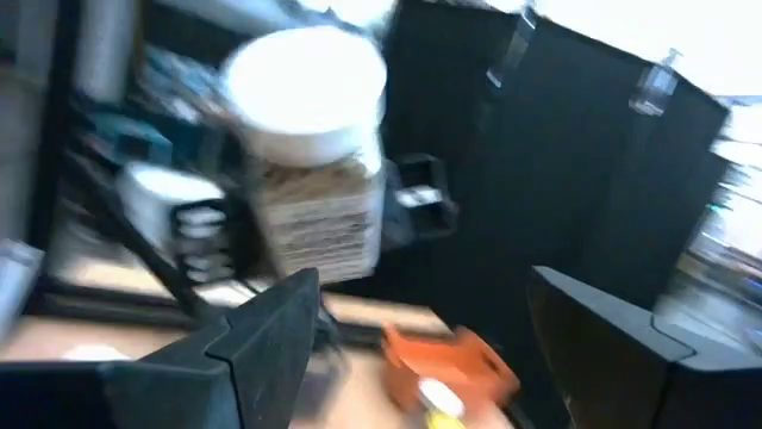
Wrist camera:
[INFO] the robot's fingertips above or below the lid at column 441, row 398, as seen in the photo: above
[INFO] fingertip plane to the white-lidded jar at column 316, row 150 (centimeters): 7.1
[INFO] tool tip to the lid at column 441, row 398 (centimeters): 42.0
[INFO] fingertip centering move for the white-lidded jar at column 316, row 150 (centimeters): 4.0 to the left; 2.3 up
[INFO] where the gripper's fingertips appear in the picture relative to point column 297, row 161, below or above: below
